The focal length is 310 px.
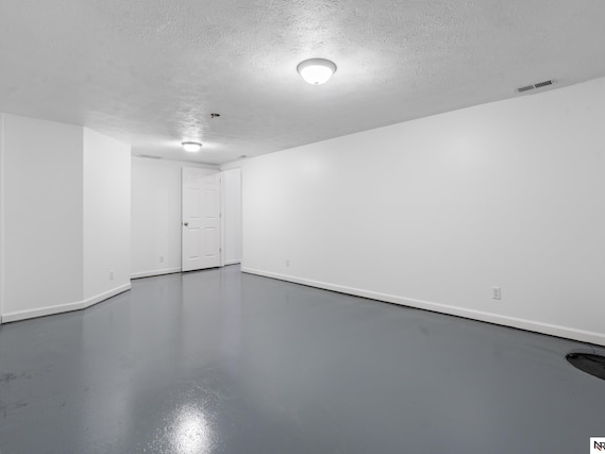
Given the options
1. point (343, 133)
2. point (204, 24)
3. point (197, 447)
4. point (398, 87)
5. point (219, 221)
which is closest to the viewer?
point (197, 447)

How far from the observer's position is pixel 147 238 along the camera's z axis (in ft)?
20.5

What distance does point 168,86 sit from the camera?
2.89 m

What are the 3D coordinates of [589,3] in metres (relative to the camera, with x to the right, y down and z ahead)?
(1.67, -1.30, 1.76)

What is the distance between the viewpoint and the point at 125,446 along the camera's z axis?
64.2 inches

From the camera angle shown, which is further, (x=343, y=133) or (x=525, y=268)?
(x=343, y=133)

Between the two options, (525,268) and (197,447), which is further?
(525,268)

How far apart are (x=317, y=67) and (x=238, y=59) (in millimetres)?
603

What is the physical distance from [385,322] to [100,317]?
3.29 metres

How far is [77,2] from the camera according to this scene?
1.79m

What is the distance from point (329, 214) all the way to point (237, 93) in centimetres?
245

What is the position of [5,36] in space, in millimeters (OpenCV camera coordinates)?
(-1925, -1238, 2101)

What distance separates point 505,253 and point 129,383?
11.9 ft

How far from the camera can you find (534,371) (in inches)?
90.1

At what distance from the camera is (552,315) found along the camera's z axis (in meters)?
2.97

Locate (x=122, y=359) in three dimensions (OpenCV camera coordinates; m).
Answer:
(-1.46, 1.08, 2.60)

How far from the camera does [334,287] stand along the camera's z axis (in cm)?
491

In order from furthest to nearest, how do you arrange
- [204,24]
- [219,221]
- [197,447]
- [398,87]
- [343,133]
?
1. [219,221]
2. [343,133]
3. [398,87]
4. [204,24]
5. [197,447]

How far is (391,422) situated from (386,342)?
3.79ft

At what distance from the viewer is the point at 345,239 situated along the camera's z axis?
4758mm

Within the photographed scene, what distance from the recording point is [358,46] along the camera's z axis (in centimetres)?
222

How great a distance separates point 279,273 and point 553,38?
15.9 ft

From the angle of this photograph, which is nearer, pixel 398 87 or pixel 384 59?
pixel 384 59
